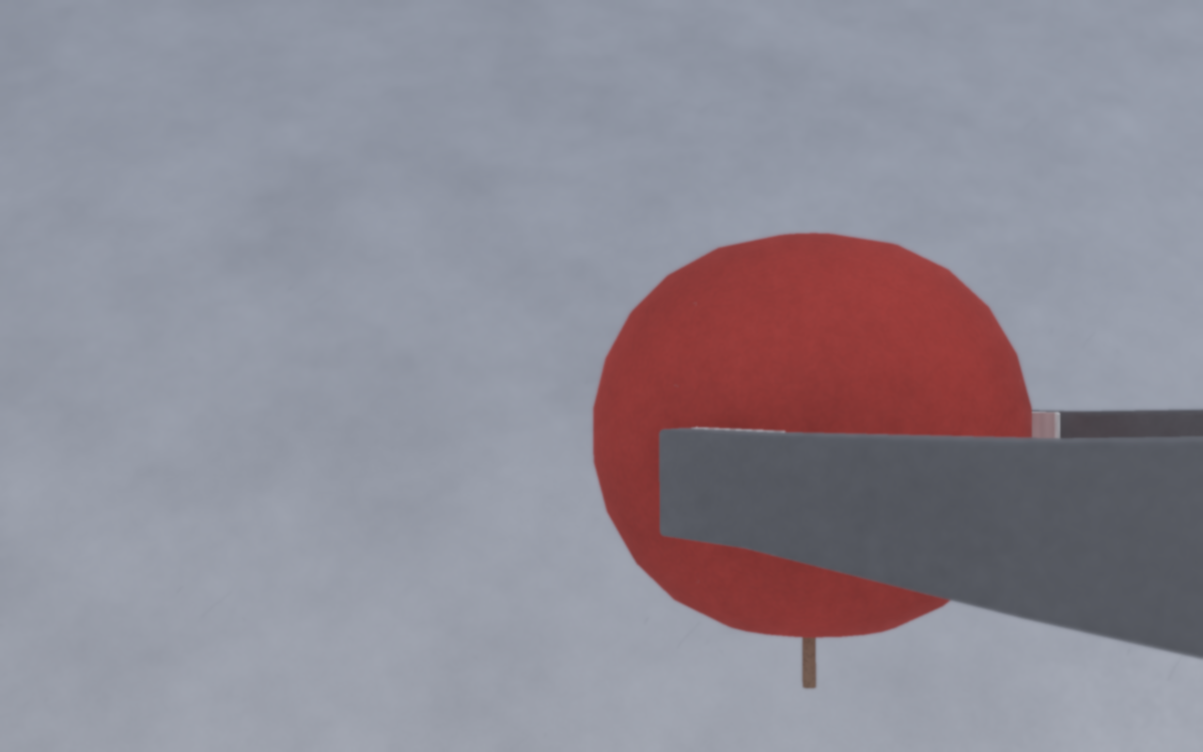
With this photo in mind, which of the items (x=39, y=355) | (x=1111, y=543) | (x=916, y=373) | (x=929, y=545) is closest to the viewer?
(x=1111, y=543)

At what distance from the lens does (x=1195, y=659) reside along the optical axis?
20.39 inches

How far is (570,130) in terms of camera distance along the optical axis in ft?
2.517

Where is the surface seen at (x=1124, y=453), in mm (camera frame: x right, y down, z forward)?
(53, 8, 141)

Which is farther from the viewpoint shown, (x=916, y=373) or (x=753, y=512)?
(x=916, y=373)

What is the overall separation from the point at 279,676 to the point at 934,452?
15.50 inches

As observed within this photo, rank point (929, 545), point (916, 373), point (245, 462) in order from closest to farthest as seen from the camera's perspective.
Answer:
point (929, 545) < point (916, 373) < point (245, 462)

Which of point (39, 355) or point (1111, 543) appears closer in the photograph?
point (1111, 543)

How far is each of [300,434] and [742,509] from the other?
1.399 feet

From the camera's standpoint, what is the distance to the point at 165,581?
0.540m

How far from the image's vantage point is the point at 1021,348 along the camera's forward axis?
0.641 meters

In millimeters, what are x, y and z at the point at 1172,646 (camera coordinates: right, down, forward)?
(57, 27, 137)

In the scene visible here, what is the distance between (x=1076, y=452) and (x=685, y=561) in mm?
94

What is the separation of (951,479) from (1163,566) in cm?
2.8

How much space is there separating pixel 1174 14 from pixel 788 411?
76.5 cm

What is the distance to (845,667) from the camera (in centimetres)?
51.4

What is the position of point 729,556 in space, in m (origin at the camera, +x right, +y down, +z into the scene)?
(0.021, 0.029, 0.223)

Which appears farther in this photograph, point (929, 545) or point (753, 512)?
point (753, 512)

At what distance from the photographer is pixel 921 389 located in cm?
21.7

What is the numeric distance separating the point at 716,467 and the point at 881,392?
0.031 metres

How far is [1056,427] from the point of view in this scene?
0.850 feet

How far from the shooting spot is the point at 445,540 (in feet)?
1.825

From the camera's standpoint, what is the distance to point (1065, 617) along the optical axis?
5.78 inches
